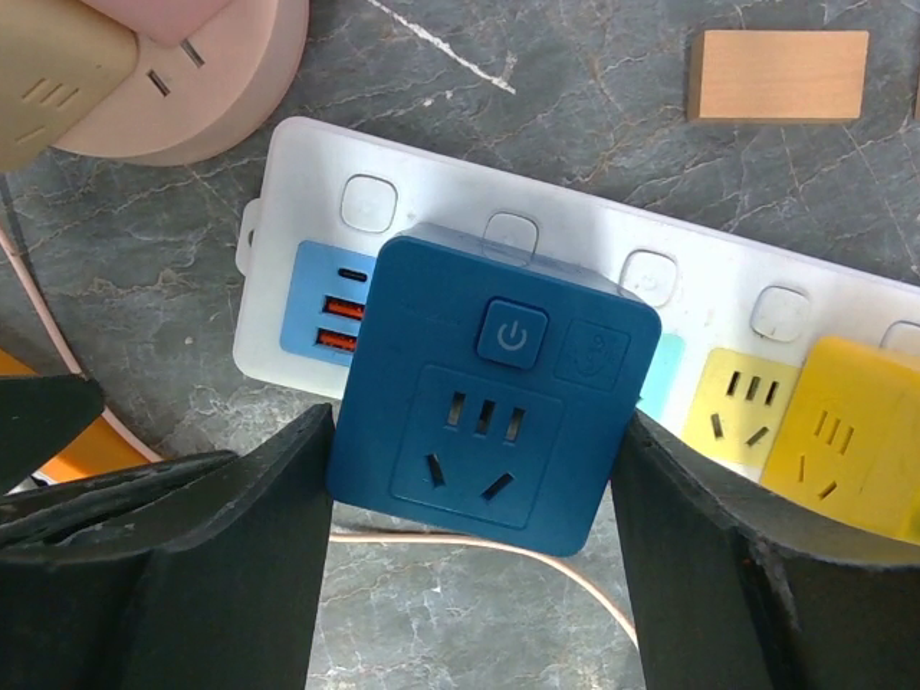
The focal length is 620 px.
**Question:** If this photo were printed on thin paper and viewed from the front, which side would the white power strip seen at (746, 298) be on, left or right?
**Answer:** Right

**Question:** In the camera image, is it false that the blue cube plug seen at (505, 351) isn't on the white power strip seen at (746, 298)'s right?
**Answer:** No

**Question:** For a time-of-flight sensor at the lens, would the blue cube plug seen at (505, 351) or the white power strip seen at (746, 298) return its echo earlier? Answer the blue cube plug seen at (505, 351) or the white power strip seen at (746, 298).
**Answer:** The blue cube plug

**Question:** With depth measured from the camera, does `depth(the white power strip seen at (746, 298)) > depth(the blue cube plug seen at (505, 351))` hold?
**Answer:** Yes

